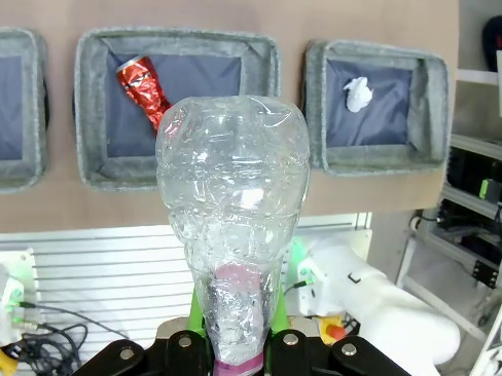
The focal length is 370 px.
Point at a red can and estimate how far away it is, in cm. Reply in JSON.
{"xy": [138, 77], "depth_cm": 49.1}
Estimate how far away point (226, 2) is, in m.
0.531
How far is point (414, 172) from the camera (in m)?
0.615
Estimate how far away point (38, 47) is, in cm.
41.8
